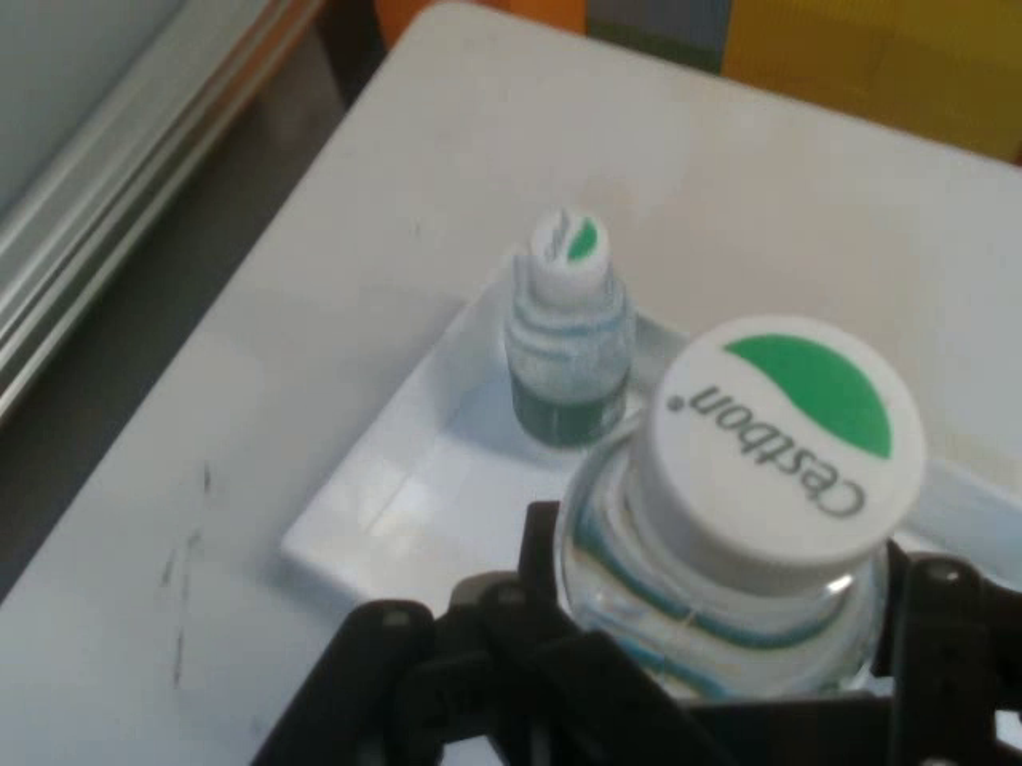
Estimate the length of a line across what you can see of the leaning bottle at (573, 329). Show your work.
True size ~ 6.0 cm
Opposite edges: (503, 329), (634, 329)
Size in pixels = 634 - 503 = 131 px
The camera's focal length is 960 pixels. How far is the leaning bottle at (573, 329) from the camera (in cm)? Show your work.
Distance from the camera = focal length * true size / size in pixels = 960 * 6.0 / 131 = 44.0 cm
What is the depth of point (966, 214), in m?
0.61
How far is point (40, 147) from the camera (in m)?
0.67
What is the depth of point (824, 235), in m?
0.61
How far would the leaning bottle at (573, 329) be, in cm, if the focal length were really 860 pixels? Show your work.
Distance from the camera = focal length * true size / size in pixels = 860 * 6.0 / 131 = 39.4 cm
